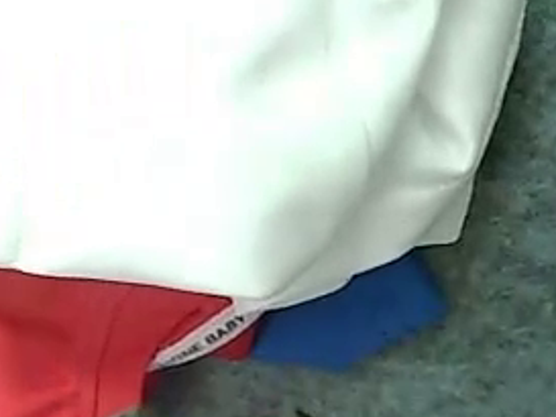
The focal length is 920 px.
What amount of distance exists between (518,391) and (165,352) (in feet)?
0.323

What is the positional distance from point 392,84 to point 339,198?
0.089 ft

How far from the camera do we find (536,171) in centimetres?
26.6

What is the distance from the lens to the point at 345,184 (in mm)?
193

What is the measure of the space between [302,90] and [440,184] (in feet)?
0.151

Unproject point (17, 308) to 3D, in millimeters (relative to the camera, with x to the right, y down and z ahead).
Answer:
(-68, 26, 234)

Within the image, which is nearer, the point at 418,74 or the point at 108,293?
the point at 418,74

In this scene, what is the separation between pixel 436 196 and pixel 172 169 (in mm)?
66

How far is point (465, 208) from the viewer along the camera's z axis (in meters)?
0.256

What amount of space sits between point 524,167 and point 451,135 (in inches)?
2.25

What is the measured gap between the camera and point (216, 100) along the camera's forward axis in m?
0.191

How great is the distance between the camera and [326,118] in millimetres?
192

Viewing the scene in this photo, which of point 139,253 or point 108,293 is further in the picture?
point 108,293

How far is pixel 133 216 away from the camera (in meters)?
0.192

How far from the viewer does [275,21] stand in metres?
0.194

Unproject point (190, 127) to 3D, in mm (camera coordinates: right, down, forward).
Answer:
(-18, -17, 191)

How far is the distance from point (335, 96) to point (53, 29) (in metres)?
0.064

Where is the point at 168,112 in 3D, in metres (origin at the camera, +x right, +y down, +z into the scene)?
(-0.023, -0.020, 0.193)

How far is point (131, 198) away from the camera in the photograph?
19.3cm

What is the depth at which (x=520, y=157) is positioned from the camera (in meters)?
0.267
